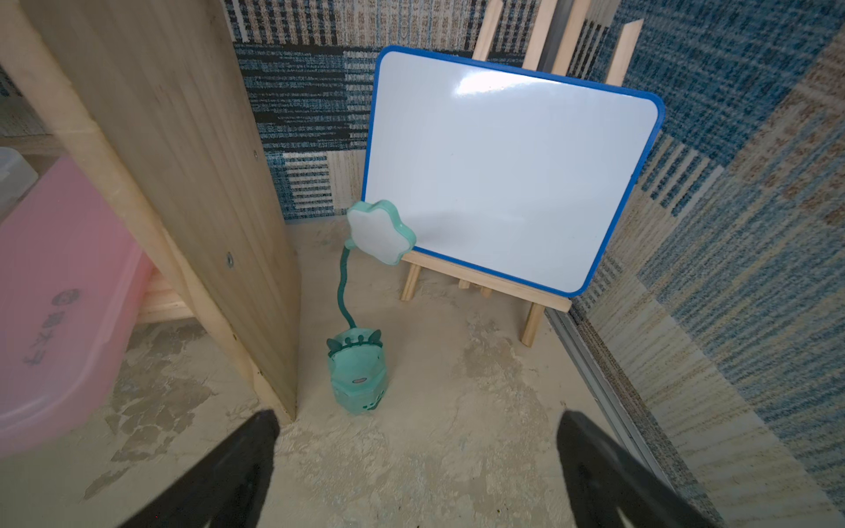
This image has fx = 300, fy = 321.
Direction check: does moving the blue-framed whiteboard at pixel column 502, row 169 to the teal flower-headed lamp at pixel column 359, row 379 mean going left or right in the image?
1. left 2. right
1

If the robot picked up the blue-framed whiteboard at pixel column 502, row 169 and carried it over to the wooden easel at pixel column 484, row 278, would it move up or down in the image?
1. down 2. up
1

Judging by the image, which way, down or up, should the teal flower-headed lamp at pixel column 359, row 379 go to reach the blue-framed whiteboard at pixel column 502, row 169?
1. up 2. down
1

